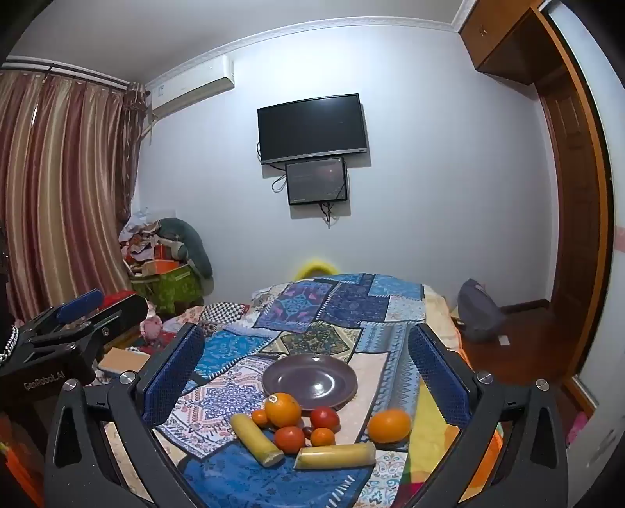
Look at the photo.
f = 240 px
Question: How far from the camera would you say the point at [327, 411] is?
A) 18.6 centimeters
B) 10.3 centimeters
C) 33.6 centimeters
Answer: C

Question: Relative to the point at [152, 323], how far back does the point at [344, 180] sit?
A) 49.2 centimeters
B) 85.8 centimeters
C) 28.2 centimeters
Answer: A

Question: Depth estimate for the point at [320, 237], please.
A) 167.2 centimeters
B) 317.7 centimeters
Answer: A

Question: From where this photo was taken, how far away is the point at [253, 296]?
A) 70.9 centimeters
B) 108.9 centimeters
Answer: B

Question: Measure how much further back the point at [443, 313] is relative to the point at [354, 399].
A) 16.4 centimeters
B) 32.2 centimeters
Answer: B

